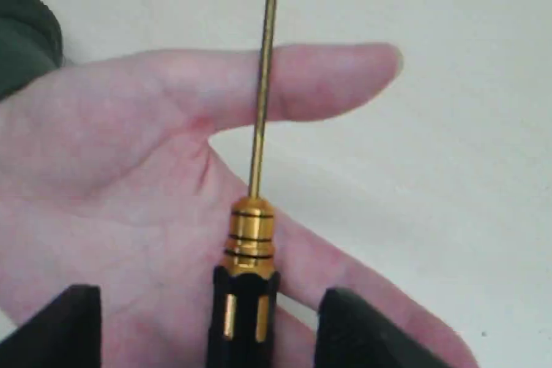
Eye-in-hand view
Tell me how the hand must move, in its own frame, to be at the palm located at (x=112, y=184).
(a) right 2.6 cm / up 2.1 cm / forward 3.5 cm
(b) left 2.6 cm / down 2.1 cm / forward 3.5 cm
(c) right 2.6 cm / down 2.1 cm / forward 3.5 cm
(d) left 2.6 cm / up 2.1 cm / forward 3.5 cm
(d)
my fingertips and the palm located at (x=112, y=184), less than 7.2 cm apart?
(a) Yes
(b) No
(a)
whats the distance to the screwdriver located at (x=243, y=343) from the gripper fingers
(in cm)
2.0 cm
